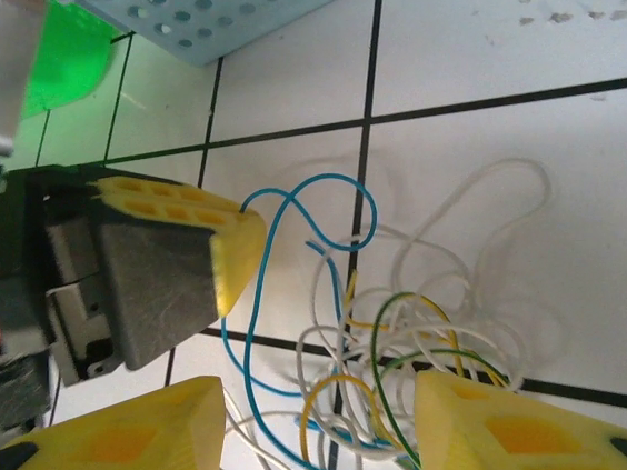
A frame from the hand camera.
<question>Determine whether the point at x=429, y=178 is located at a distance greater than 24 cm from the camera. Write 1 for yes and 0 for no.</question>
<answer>0</answer>
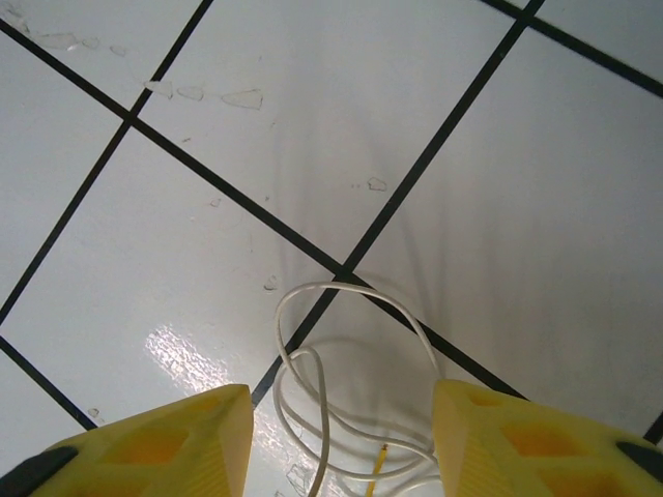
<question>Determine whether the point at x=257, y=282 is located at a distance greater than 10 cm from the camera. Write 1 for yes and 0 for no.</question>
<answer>1</answer>
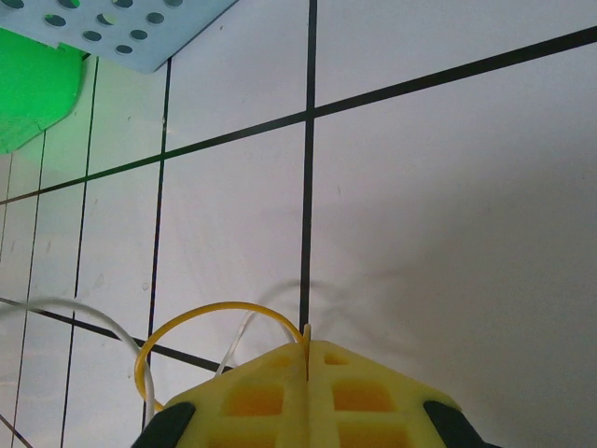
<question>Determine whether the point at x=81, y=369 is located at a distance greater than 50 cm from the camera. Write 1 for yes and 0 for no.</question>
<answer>0</answer>
